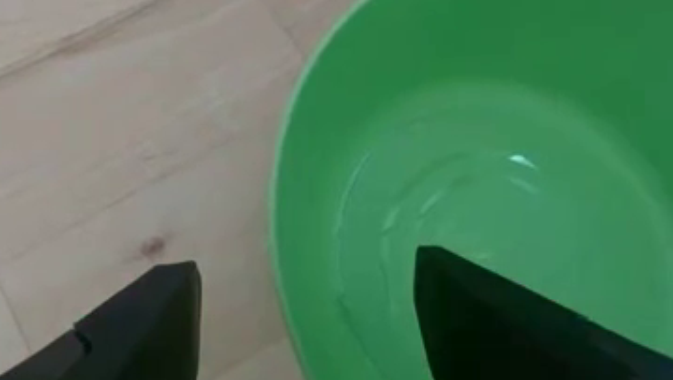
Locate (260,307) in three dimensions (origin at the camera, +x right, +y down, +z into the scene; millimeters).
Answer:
(-19, 29, 147)

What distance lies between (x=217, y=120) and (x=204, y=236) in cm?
3.1

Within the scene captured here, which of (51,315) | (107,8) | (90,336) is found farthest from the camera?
(107,8)

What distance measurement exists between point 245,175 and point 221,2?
5.1cm

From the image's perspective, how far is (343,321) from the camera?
0.486 feet

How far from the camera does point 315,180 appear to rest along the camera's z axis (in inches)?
5.87

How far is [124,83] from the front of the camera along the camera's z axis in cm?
15.6

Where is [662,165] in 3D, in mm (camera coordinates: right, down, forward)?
(83, -7, 169)

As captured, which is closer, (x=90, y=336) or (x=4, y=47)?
(x=90, y=336)

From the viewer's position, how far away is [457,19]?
160 millimetres

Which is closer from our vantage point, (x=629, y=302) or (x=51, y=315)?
(x=51, y=315)

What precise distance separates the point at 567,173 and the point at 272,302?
8.5 cm

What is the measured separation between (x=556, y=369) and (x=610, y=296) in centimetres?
10.4

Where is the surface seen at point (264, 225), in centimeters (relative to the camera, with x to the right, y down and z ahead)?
(-1.9, 0.9, 15.3)

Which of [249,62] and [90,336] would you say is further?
[249,62]

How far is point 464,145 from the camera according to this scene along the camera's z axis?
6.66 inches

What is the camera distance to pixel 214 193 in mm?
153

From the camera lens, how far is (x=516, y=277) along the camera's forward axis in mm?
161

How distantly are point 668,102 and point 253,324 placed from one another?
0.120 meters

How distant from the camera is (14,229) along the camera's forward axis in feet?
0.462

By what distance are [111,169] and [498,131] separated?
104 millimetres

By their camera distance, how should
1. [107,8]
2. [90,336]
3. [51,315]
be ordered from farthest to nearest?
[107,8]
[51,315]
[90,336]

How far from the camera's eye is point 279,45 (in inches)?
6.54
